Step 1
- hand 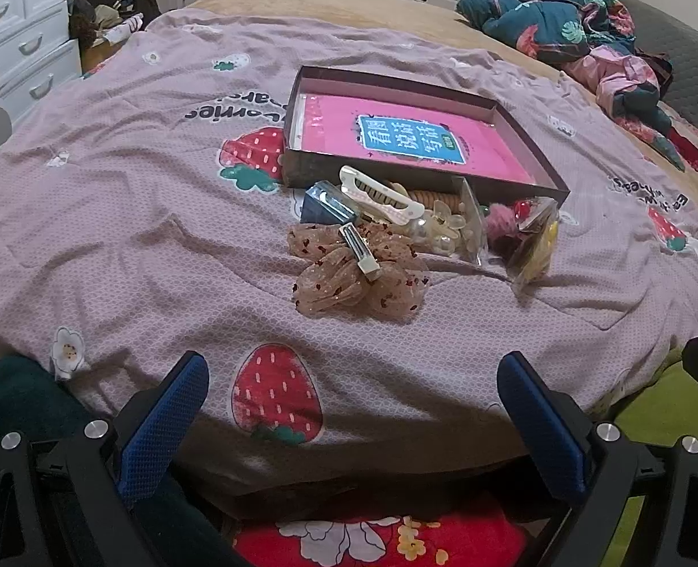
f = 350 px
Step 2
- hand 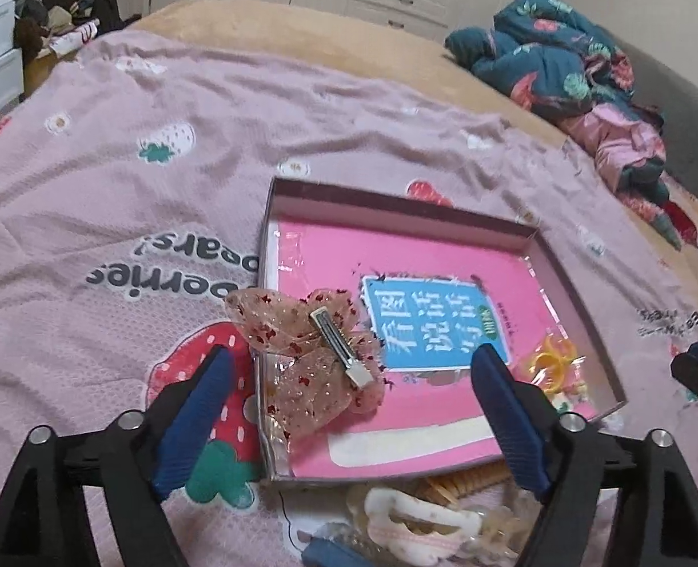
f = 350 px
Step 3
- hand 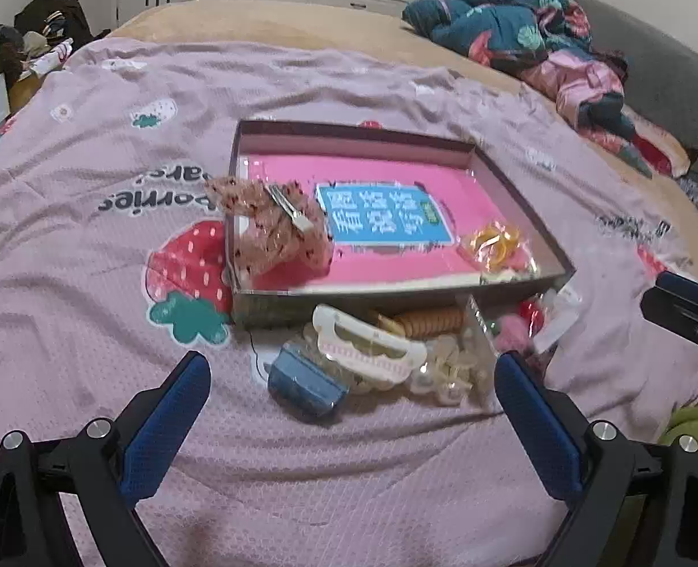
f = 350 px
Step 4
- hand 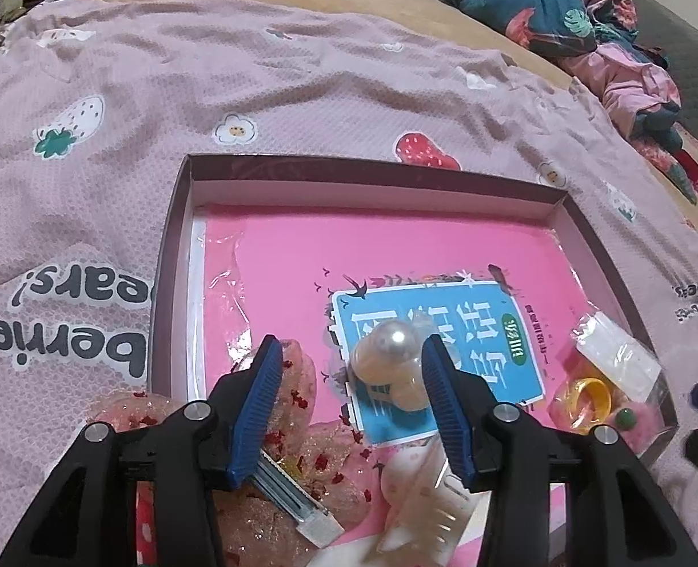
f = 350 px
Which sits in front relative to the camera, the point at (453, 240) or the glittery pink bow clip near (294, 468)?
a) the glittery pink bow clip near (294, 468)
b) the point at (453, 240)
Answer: a
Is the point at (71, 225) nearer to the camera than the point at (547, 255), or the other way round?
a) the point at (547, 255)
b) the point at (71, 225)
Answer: b
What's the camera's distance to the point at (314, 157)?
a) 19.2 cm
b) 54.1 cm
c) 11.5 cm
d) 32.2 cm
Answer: a
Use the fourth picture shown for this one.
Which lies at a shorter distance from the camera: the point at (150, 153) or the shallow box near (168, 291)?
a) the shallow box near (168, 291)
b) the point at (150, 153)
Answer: a
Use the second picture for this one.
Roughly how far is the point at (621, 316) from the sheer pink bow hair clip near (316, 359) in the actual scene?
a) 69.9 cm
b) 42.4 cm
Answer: b
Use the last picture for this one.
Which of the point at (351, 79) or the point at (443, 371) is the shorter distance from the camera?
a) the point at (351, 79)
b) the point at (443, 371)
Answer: b
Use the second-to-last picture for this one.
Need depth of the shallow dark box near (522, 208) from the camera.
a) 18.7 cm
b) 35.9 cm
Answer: b
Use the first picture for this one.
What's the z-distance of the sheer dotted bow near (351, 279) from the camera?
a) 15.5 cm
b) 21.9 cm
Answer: b
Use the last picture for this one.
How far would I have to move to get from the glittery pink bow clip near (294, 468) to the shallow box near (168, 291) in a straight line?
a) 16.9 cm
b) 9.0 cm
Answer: b
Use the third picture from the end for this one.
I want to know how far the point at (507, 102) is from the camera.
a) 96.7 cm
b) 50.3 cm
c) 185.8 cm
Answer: a
